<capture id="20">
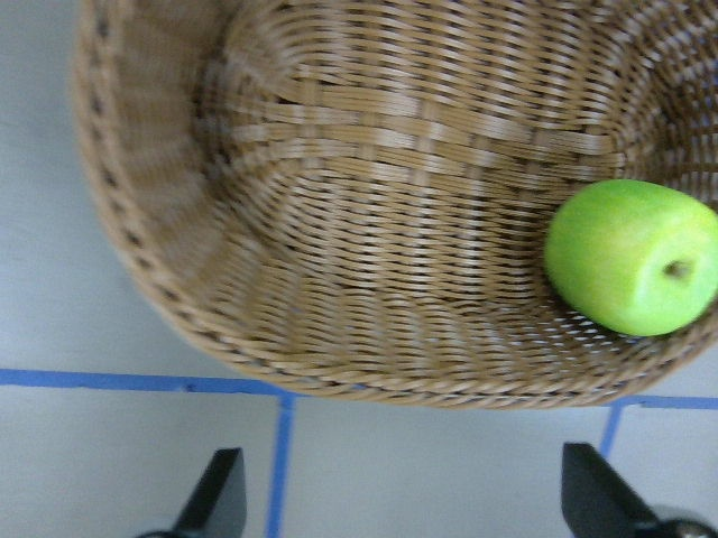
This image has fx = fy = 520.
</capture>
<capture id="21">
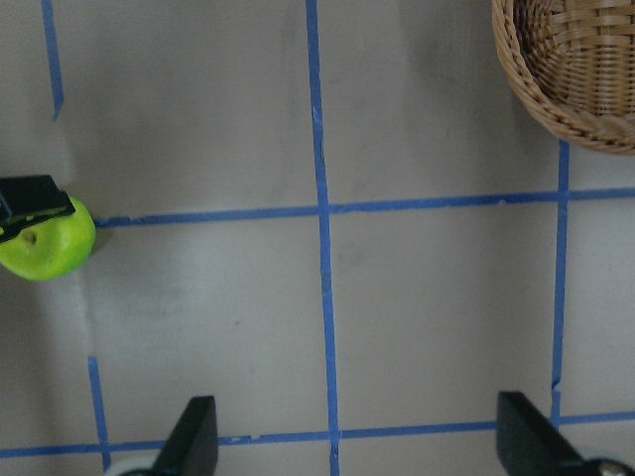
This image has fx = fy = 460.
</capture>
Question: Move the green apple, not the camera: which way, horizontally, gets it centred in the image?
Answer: right

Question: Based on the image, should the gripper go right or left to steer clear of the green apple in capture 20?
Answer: left

